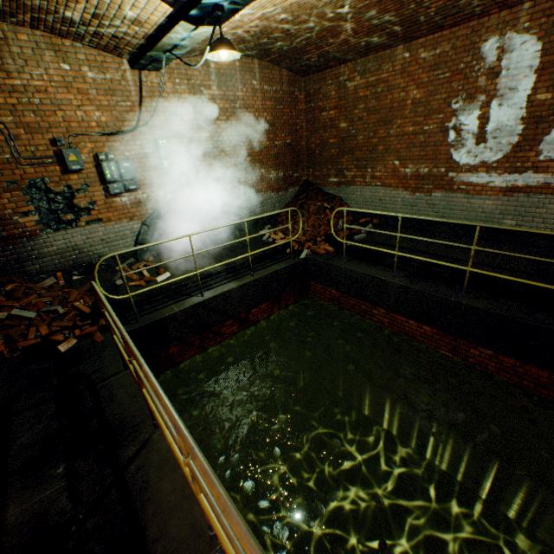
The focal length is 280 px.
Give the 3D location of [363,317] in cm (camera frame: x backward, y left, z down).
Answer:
(-658, -207, 96)

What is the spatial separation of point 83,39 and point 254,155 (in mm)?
4225

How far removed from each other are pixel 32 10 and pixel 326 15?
15.5ft

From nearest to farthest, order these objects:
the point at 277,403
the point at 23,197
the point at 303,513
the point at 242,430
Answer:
the point at 23,197 → the point at 303,513 → the point at 242,430 → the point at 277,403

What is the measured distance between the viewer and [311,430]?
7.94 metres

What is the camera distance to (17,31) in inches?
178

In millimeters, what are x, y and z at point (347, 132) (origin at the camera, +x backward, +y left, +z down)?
(-7773, -1980, -4069)

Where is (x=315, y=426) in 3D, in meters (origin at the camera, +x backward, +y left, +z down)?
(-8.05, -1.12, 4.34)

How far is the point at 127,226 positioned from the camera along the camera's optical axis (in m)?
6.36

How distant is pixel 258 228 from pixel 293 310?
276 cm

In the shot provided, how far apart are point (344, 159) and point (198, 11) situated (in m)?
5.45

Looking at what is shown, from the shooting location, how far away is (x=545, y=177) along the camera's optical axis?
5.09 metres

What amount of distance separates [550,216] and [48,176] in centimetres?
950

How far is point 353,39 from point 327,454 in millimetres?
10061

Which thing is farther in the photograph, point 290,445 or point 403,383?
point 290,445

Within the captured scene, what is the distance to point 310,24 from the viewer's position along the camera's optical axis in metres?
5.47

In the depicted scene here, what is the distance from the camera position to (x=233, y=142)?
746cm

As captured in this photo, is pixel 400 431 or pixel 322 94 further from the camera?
pixel 322 94

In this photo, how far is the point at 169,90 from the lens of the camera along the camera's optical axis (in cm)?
616

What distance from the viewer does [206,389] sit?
6.29 m

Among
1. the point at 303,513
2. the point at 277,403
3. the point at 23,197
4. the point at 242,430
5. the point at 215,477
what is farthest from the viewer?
the point at 277,403

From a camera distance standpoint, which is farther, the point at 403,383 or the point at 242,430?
the point at 242,430

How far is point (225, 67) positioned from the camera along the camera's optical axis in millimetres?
6797
